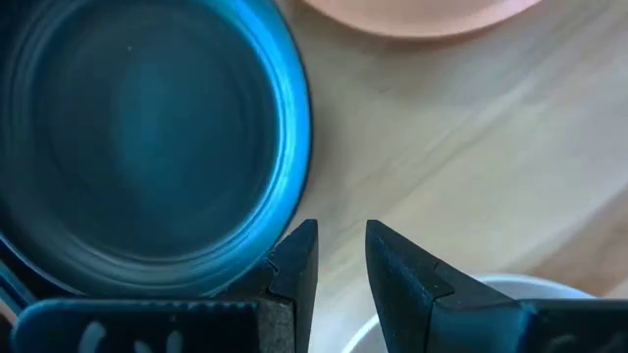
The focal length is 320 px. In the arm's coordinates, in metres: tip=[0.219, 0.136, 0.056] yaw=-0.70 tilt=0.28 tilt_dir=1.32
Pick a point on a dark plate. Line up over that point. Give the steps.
Dark plate: pixel (147, 137)
Where the gripper would land: (350, 200)
Offset right in the picture ~ -0.118 m
Offset up in the picture ~ 0.036 m
Picture right, in the arm's axes = (cos(yaw), sin(yaw)) = (cos(-0.70), sin(-0.70)) = (0.765, -0.644)
Picture up, in the arm's axes = (-sin(yaw), cos(yaw)) = (0.644, 0.765)
Move = offset right * picture right + offset up * picture up = -0.118 * (0.765, -0.644) + 0.036 * (0.644, 0.765) = (-0.067, 0.104) m
New position = tip + move = (0.219, 0.136) + (-0.067, 0.104) = (0.152, 0.240) m
Length of the move = sqrt((-0.067)**2 + 0.104**2) = 0.124 m
Lined up already (within 0.02 m)? 0.124 >= 0.02, so no
